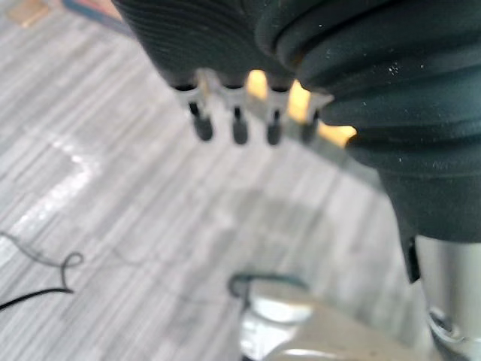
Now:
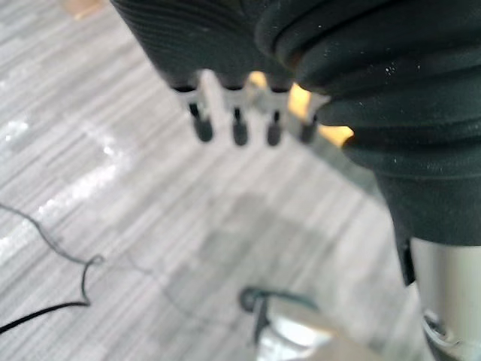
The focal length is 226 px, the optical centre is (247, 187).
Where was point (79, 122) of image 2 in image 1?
[41, 134]
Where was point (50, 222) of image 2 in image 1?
[28, 236]
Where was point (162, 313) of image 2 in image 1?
[153, 309]
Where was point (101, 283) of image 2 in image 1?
[87, 290]
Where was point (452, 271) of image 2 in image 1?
moved
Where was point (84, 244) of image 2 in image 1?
[66, 253]
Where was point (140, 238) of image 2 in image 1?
[120, 240]
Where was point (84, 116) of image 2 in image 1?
[46, 126]
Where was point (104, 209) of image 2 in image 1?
[80, 217]
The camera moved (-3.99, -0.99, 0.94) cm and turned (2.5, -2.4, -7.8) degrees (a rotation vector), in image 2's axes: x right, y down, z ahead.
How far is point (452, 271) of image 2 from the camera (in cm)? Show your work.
In image 1: it moved, so can't triangulate
Estimated depth ≈ 10.5 cm
